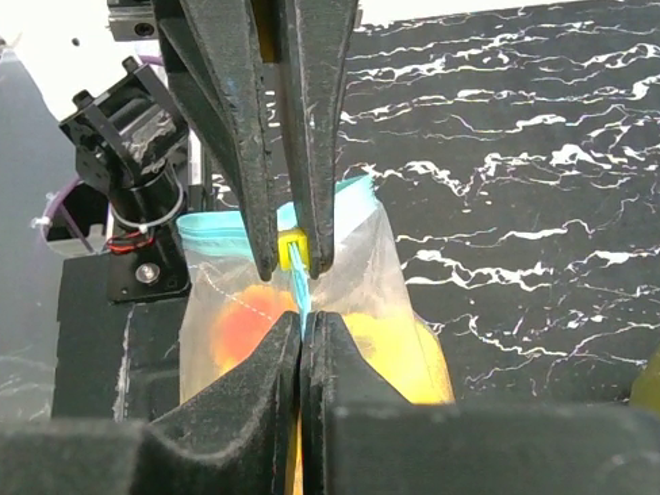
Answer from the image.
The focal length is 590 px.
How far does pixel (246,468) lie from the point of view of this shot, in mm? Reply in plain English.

Somewhere near 67 millimeters.

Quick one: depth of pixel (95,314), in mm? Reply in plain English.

Estimated at 489 millimeters.

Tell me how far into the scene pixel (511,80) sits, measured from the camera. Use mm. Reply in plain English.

The camera is 650 millimeters from pixel (511,80).

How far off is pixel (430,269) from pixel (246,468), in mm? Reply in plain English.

Estimated: 448 millimeters.

